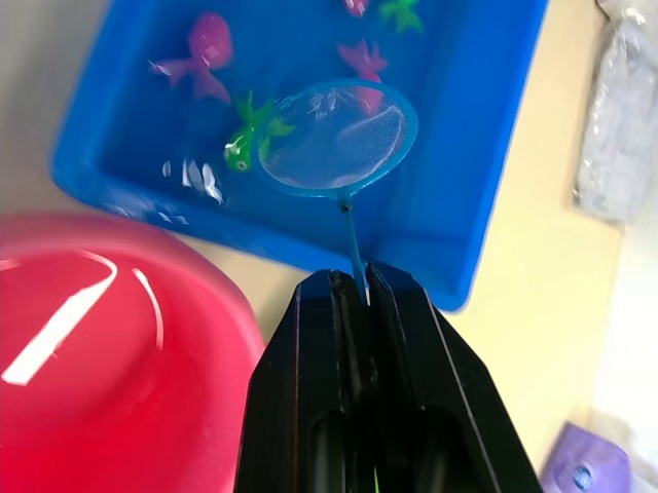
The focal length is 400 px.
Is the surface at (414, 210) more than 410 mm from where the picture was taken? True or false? false
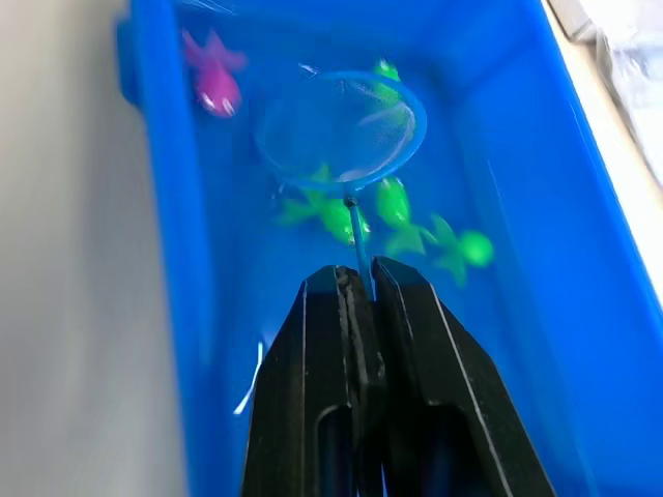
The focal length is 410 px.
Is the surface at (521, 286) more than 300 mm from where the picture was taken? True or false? false
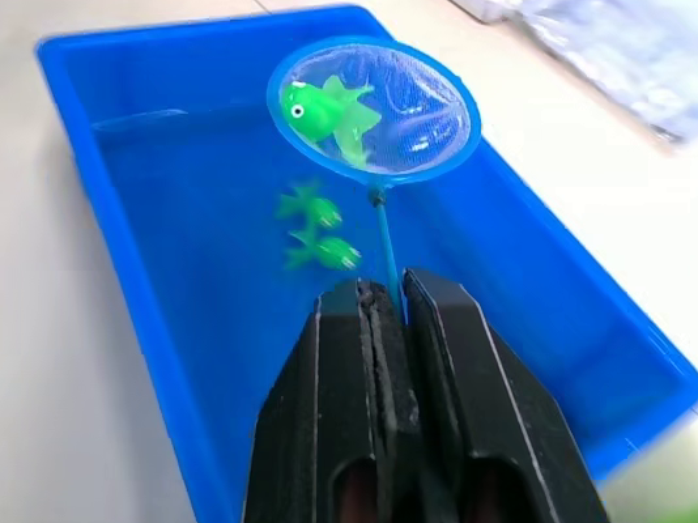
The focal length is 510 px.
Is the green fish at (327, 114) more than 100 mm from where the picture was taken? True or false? true
